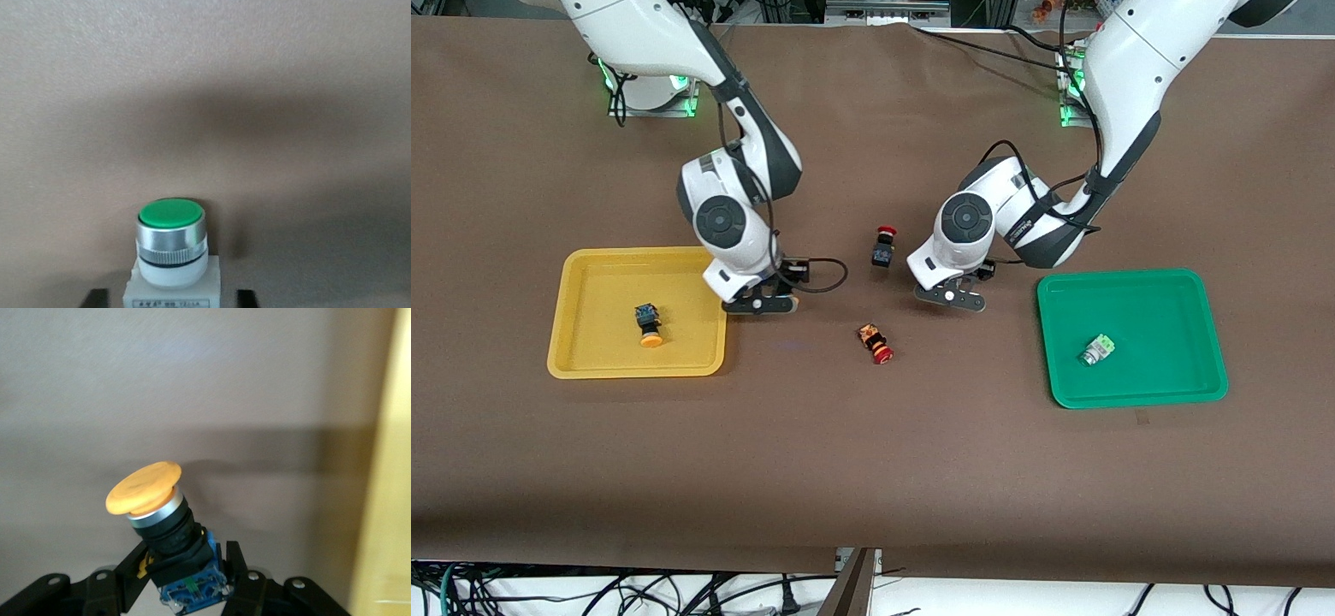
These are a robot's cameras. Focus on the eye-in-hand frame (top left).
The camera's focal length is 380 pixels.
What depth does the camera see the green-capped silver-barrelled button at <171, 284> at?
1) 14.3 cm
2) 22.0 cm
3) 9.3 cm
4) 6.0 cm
1) 14.3 cm
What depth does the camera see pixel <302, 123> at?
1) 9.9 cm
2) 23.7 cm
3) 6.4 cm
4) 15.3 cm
4) 15.3 cm
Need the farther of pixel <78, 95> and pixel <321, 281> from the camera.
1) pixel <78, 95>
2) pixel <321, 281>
2) pixel <321, 281>
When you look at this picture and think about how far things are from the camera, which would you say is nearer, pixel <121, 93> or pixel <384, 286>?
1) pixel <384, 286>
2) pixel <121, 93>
2) pixel <121, 93>
